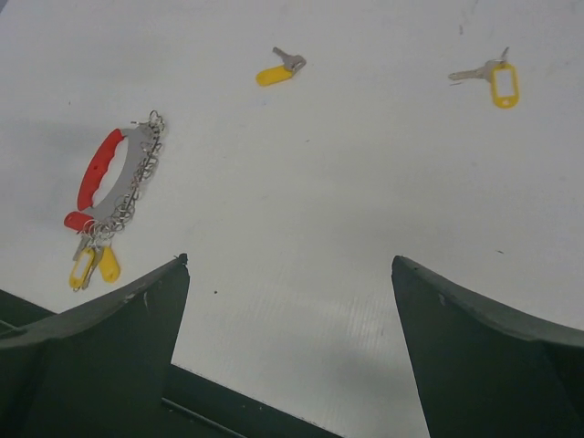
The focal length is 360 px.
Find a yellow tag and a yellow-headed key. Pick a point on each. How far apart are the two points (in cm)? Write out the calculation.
Yellow tag: pixel (275, 75), depth ≈ 42.1 cm
Yellow-headed key: pixel (82, 266), depth ≈ 41.5 cm
Gap across the image ≈ 32.0 cm
Depth gap = 42.1 - 41.5 = 0.6 cm
Straight-line distance = √(gap across the image² + depth gap²) = √(32.0² + 0.6²) = 32.0 cm
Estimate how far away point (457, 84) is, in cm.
35.4
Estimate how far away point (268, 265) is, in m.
0.35
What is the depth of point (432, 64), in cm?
36.8
